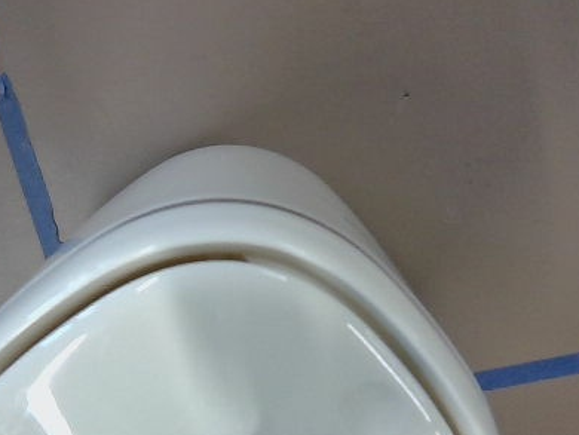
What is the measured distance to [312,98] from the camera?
0.879 ft

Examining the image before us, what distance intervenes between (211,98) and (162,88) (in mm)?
19

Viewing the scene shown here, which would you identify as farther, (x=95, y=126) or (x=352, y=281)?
(x=95, y=126)

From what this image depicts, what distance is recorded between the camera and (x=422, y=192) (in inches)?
11.02

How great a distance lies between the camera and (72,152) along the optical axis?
26.9 cm

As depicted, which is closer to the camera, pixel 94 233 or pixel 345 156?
pixel 94 233

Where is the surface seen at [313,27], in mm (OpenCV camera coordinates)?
(9, -71, 261)

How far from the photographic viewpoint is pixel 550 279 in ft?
0.959

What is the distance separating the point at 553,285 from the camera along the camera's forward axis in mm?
293

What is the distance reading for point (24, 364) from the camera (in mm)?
144

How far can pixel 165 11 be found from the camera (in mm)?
256

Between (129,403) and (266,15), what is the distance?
0.163 m

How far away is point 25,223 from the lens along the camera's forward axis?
27.5 cm

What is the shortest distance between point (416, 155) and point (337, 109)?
36 mm

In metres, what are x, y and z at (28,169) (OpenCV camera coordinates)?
(-0.105, -0.019, 0.270)

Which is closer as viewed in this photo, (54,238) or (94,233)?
(94,233)

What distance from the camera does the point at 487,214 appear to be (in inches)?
11.17

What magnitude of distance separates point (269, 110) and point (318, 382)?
0.143 meters

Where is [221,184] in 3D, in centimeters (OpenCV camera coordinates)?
(-2.0, -1.0, 20.7)

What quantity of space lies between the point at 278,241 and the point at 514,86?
16.5 cm

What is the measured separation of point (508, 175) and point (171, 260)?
179 mm
